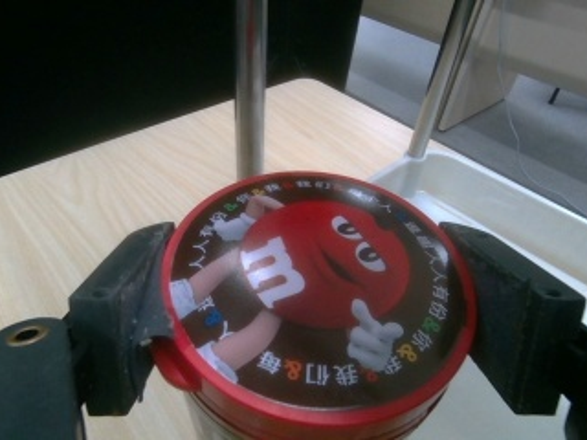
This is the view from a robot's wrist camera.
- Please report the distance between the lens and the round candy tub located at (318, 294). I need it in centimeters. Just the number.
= 7.8
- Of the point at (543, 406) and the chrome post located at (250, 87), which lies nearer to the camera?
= point at (543, 406)
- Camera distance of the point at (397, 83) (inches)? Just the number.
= 80.1
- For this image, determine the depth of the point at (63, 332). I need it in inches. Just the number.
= 2.4
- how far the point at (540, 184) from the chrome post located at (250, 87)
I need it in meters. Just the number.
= 1.663
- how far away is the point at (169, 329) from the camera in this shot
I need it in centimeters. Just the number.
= 7.0
